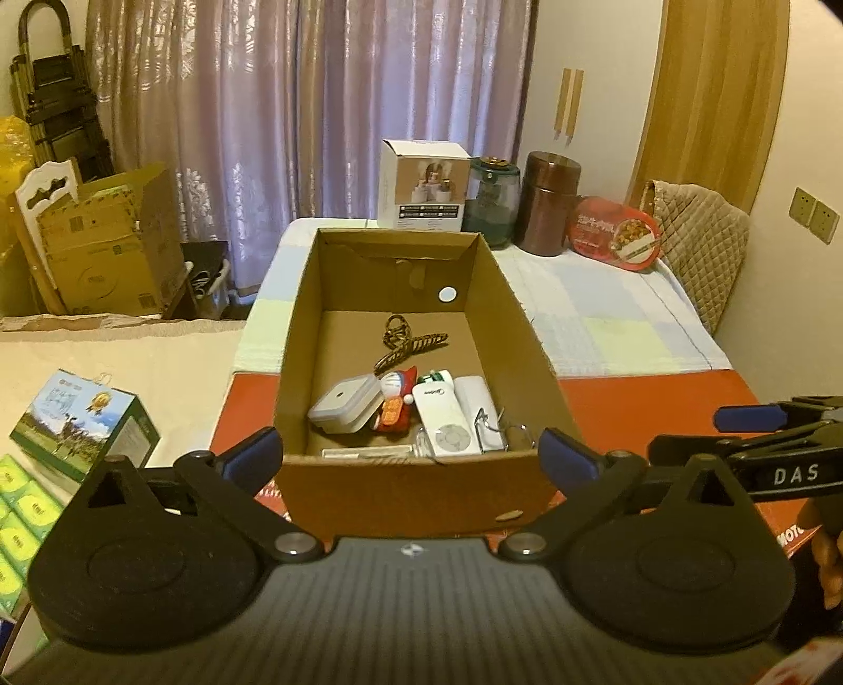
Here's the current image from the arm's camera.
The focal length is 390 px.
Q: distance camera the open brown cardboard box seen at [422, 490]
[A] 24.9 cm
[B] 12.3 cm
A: A
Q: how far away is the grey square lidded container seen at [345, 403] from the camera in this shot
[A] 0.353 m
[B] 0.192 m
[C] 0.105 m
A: A
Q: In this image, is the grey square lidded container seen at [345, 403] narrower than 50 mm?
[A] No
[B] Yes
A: A
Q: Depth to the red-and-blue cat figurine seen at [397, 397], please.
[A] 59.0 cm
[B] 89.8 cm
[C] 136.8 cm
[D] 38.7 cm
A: D
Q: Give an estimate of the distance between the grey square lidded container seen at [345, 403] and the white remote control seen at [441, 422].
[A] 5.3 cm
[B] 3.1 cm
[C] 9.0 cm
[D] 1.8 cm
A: C
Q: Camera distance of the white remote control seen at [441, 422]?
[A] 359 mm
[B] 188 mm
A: A
